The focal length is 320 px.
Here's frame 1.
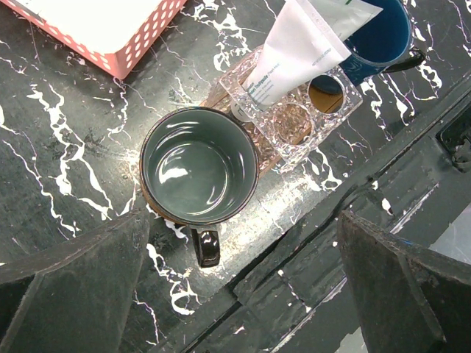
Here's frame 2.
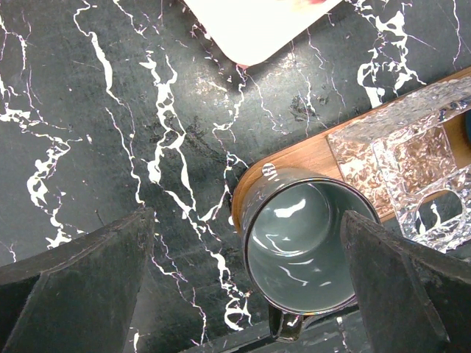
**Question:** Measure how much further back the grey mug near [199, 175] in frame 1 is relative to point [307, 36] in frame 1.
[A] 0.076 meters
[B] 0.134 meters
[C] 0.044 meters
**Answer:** [B] 0.134 meters

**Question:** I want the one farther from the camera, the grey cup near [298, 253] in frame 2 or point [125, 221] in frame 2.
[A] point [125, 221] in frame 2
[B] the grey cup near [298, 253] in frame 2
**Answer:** [B] the grey cup near [298, 253] in frame 2

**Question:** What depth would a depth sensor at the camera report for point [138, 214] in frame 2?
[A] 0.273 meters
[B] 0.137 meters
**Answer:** [B] 0.137 meters

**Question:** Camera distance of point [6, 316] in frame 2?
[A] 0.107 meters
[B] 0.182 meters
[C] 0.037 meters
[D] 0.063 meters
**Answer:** [D] 0.063 meters

